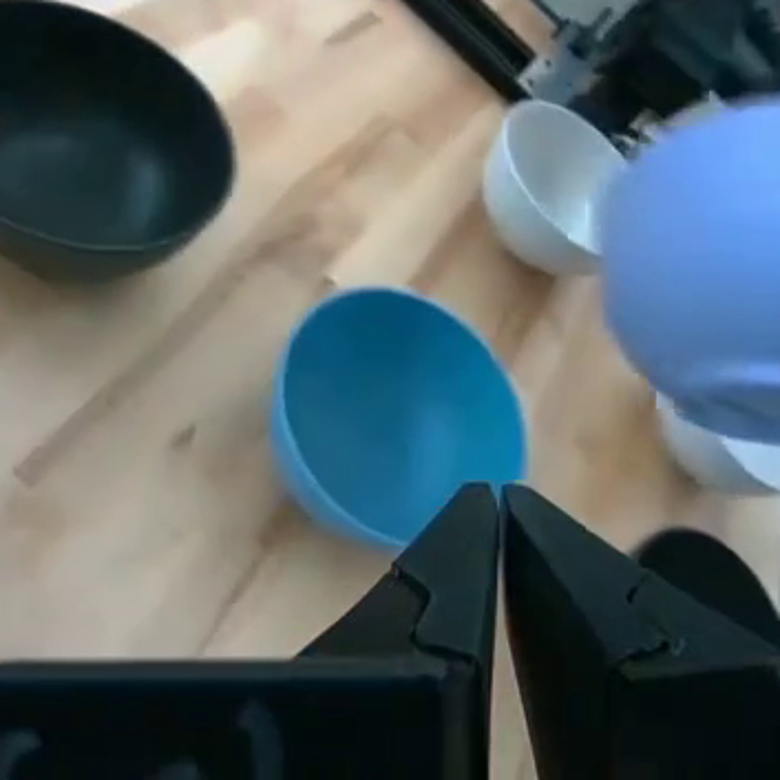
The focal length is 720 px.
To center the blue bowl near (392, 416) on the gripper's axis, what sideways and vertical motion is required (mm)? 35 mm left; 105 mm down.
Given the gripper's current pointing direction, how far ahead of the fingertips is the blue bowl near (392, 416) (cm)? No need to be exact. About 30 cm.
